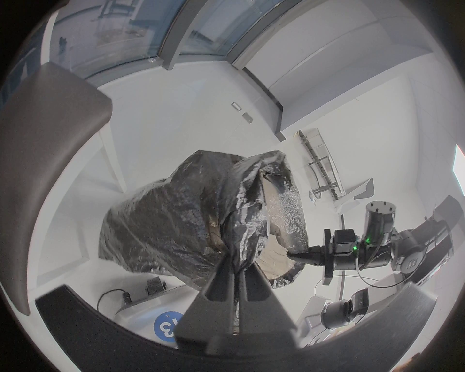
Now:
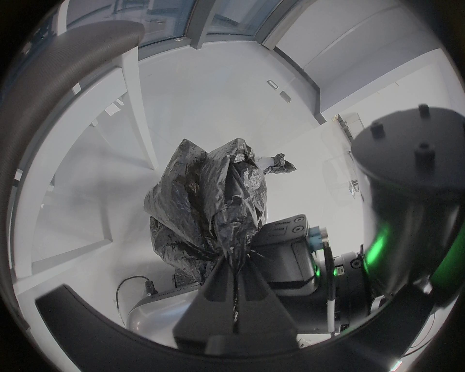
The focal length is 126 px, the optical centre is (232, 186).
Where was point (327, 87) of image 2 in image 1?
[290, 105]
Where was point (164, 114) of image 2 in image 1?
[133, 139]
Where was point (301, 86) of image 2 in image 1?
[265, 106]
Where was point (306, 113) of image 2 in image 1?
[268, 131]
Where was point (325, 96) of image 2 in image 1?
[287, 114]
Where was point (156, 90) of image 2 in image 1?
[126, 113]
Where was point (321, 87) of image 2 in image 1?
[284, 105]
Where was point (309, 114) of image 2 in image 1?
[270, 133]
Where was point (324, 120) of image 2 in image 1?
[284, 138]
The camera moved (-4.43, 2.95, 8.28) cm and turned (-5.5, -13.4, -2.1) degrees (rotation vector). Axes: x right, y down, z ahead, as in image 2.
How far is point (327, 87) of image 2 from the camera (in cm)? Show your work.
In image 1: (290, 105)
Lens distortion: too large to triangulate
Depth ≈ 134.2 cm
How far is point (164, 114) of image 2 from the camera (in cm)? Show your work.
In image 1: (133, 139)
Lens distortion: too large to triangulate
Depth ≈ 48.9 cm
